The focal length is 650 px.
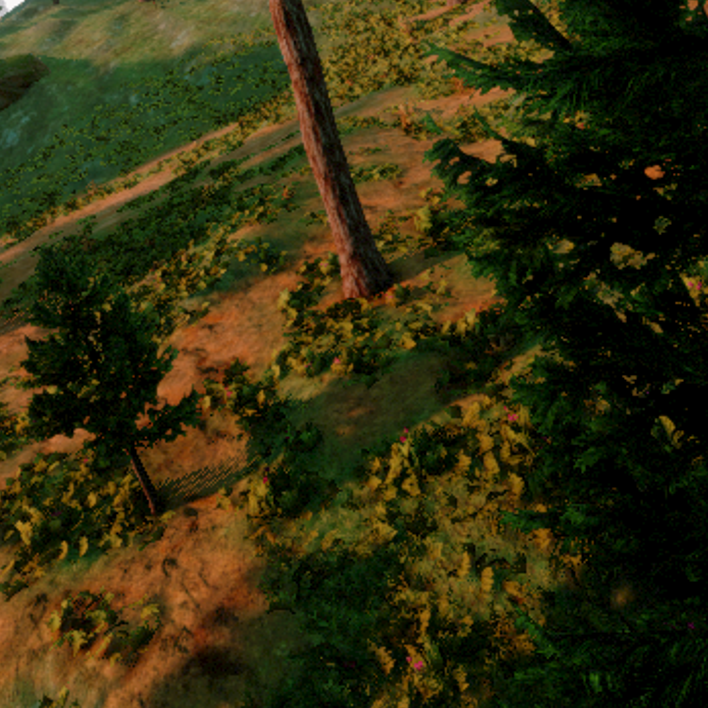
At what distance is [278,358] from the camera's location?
1069 centimetres

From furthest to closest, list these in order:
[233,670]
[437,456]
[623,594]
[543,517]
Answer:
[437,456]
[233,670]
[623,594]
[543,517]

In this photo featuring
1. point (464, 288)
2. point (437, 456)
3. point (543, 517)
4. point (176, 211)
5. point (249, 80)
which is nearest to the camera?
point (543, 517)

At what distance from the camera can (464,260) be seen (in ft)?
36.5

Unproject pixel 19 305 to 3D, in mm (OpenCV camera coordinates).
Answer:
(-10595, -1548, 19782)

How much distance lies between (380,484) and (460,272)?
448 cm

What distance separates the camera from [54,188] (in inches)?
1232

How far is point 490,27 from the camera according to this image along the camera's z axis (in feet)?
76.9

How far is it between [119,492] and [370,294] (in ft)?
16.5

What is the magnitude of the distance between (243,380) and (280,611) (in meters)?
4.33

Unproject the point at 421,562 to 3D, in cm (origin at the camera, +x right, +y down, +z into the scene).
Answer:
(61, 192, 684)

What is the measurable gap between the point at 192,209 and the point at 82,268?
12881mm

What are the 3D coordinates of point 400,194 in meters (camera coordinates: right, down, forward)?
(1.07, -3.70, 14.78)

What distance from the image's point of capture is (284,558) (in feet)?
23.9

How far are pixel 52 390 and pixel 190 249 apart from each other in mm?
4844

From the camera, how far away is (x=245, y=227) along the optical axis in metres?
15.0

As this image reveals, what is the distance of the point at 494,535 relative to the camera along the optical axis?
259 inches

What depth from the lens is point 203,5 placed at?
128ft

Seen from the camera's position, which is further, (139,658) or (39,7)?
(39,7)

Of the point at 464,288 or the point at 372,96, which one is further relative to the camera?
the point at 372,96

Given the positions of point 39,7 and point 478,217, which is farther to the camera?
point 39,7

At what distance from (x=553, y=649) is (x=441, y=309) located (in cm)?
757

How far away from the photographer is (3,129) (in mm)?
35230
